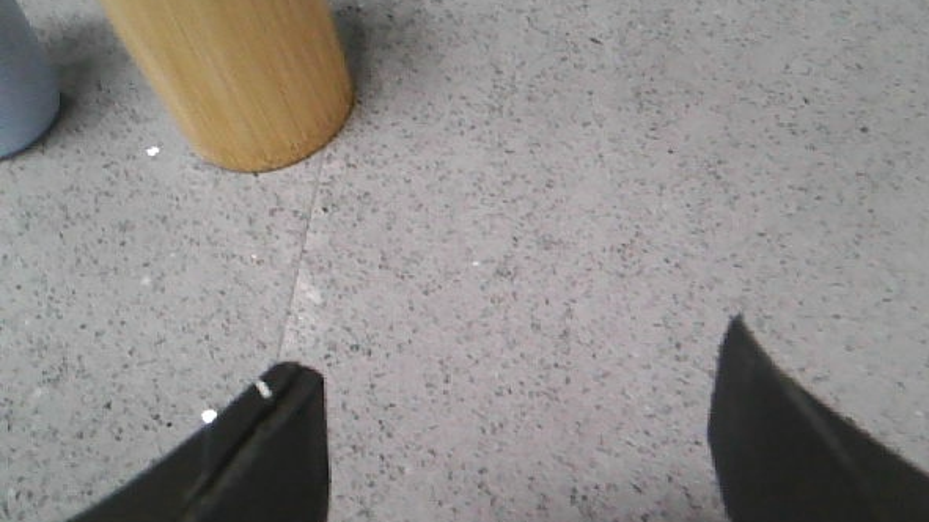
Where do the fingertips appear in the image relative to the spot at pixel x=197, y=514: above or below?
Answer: above
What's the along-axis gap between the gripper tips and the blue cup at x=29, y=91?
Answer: ~0.241 metres
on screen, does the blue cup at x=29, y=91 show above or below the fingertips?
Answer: above
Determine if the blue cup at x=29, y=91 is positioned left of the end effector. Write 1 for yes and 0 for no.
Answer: 1
